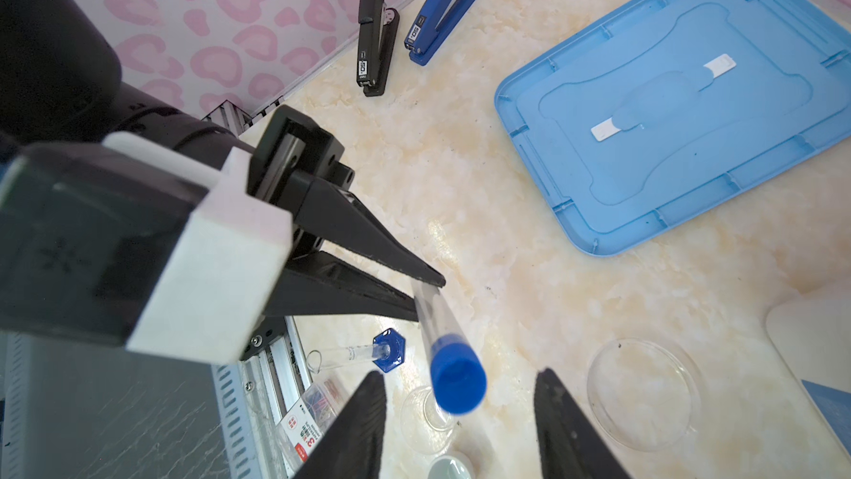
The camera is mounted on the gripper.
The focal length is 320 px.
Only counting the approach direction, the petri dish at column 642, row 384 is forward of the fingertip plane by 13.3 cm.
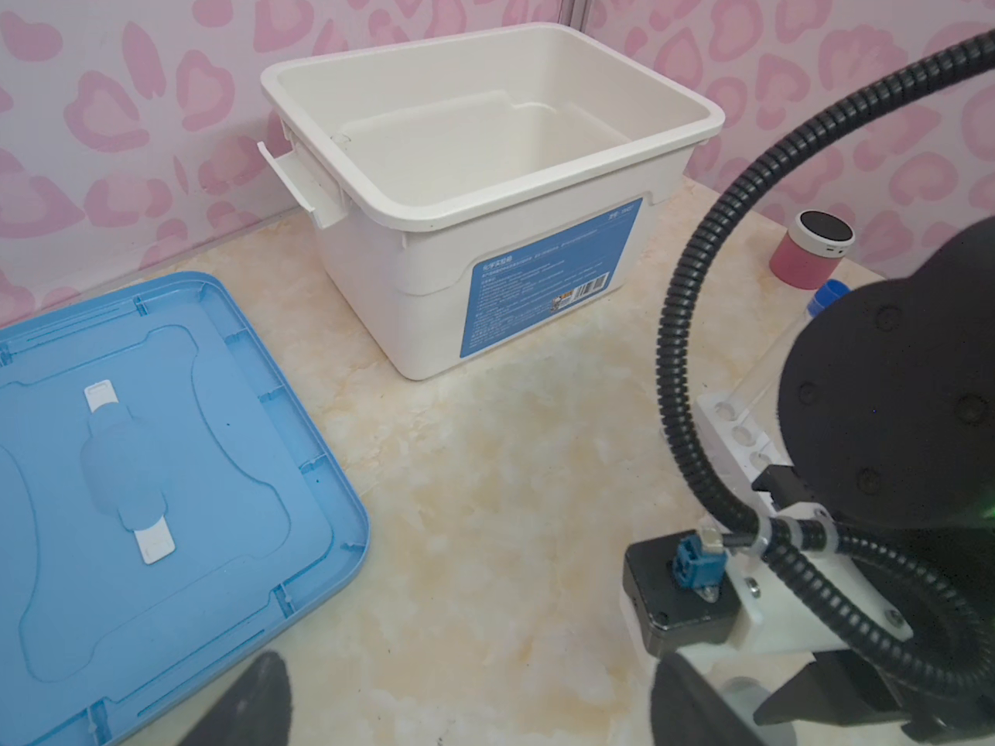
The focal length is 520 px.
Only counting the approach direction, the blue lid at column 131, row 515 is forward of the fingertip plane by 21.9 cm.
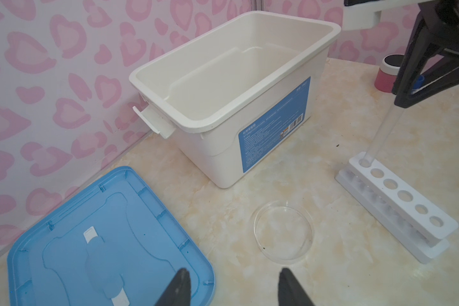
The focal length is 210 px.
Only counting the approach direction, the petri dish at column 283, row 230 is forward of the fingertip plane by 19.1 cm.
